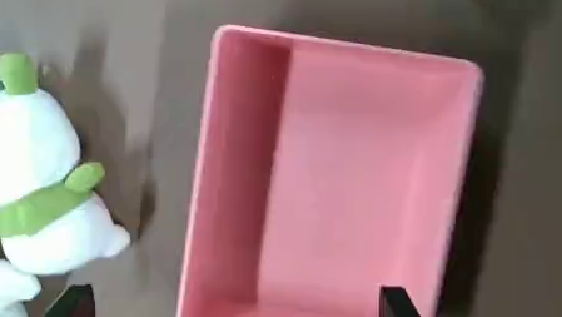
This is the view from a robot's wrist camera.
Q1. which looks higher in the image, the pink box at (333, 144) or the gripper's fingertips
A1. The pink box at (333, 144).

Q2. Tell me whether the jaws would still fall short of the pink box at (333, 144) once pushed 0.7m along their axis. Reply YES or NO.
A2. NO.

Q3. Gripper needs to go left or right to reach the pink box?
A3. right

